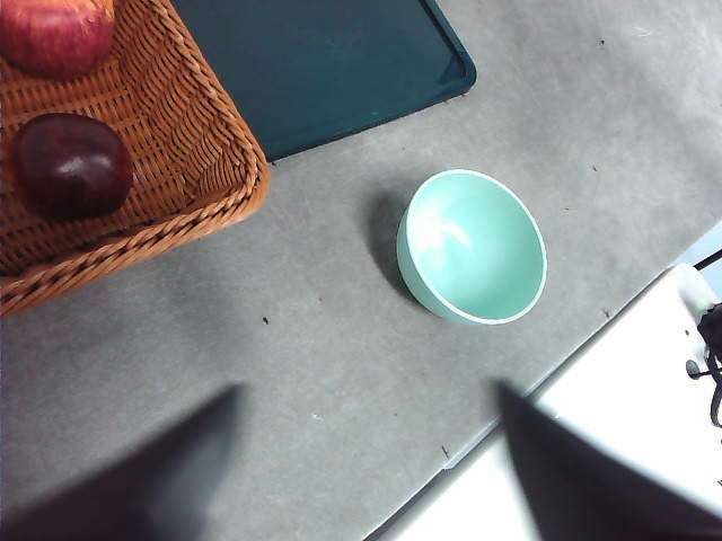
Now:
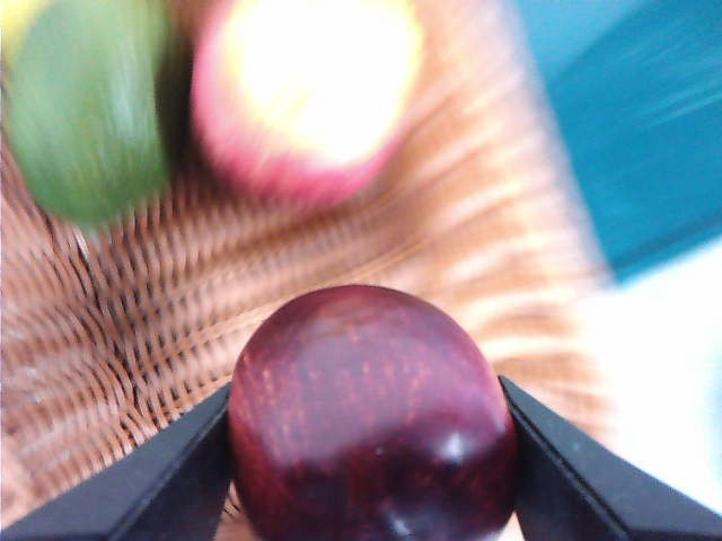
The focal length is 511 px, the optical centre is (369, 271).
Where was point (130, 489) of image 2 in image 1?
on the gripper
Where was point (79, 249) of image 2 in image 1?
out of view
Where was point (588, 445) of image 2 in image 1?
on the gripper
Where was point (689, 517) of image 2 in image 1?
on the gripper
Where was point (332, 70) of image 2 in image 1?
out of view
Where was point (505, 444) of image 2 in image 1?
on the gripper
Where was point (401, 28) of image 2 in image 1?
out of view
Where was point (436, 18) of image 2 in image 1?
out of view
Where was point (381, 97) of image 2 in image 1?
out of view
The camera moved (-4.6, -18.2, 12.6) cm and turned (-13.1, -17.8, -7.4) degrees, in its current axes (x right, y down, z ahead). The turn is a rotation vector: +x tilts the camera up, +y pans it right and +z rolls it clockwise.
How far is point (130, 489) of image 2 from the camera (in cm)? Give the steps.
In image 1: it moves with the camera, so can't triangulate
Depth ≈ 7.8 cm
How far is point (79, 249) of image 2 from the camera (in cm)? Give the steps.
In image 1: out of view, so can't triangulate
Depth ≈ 19.3 cm
